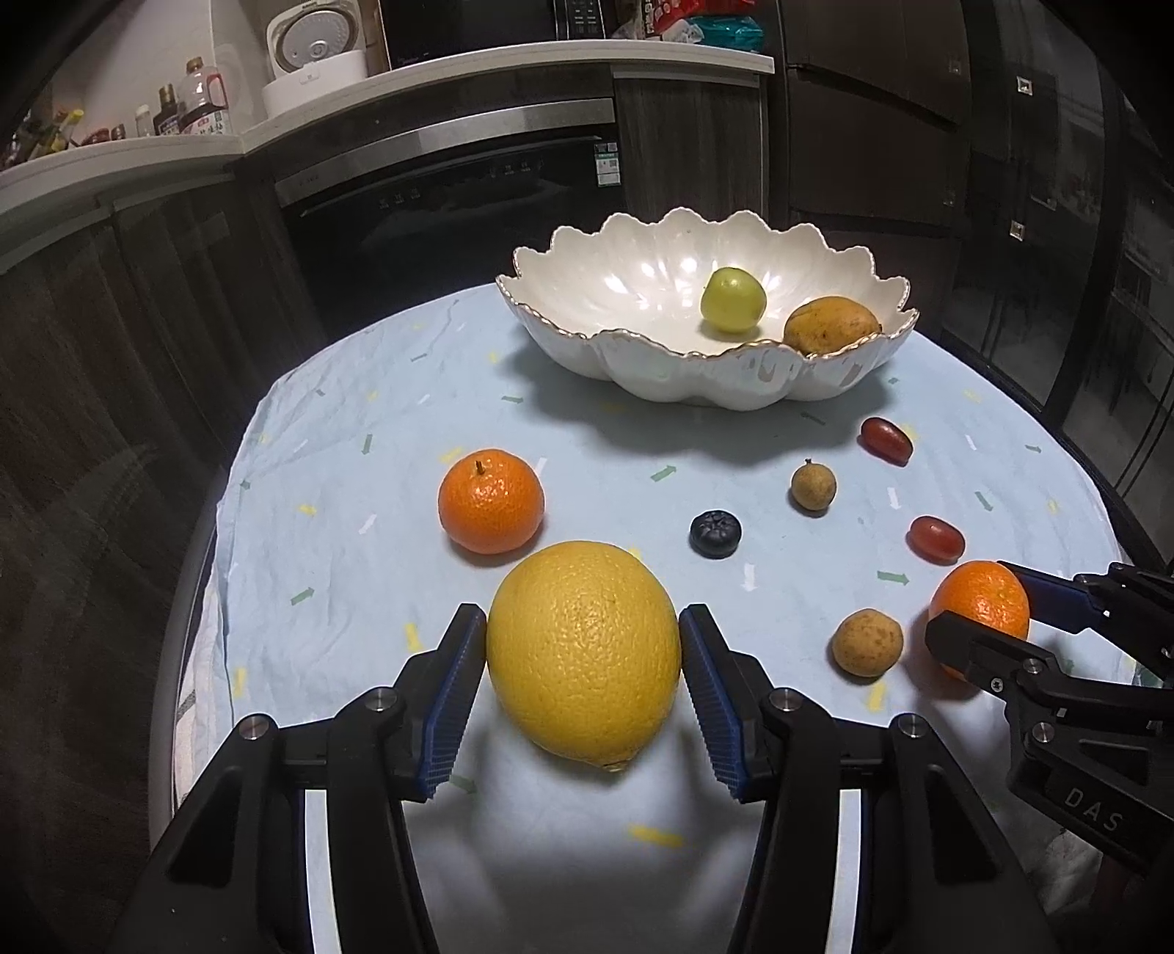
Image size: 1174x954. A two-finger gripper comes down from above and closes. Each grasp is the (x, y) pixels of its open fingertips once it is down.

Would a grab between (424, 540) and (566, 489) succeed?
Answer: Yes

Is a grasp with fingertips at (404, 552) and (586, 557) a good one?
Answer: No

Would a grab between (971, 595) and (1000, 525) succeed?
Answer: No

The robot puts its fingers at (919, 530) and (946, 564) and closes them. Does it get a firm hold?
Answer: No

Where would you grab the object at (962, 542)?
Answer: [[908, 583], [953, 514]]

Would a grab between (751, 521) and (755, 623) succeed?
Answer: No

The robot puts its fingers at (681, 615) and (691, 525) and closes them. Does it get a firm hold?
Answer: No

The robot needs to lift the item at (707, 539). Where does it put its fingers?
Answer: [[708, 502], [722, 572]]

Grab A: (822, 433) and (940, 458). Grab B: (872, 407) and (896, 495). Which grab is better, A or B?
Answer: A

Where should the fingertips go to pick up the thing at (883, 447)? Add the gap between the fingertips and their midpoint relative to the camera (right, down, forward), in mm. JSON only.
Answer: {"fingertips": [[846, 434], [920, 459]], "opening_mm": 48, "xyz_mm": [170, -29, 211]}

